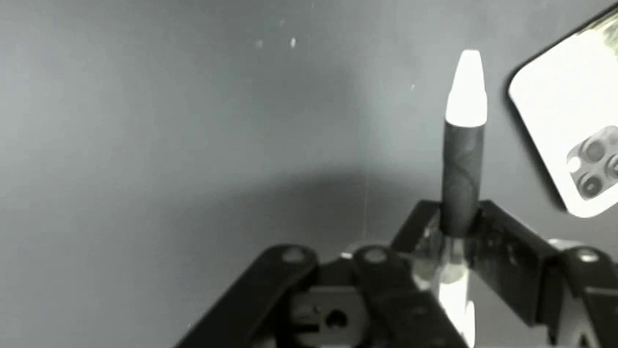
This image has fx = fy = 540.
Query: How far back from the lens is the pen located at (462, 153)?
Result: The camera is 145 mm from the pen located at (462, 153).
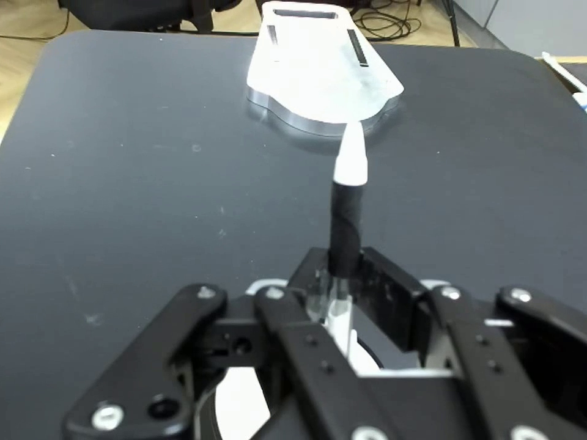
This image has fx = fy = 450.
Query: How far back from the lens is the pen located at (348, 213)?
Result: The camera is 150 mm from the pen located at (348, 213).
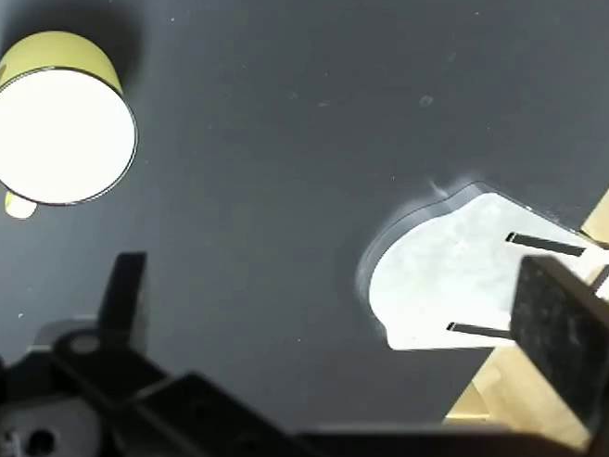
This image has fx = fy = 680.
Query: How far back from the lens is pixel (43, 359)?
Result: The camera is 112 mm from pixel (43, 359).
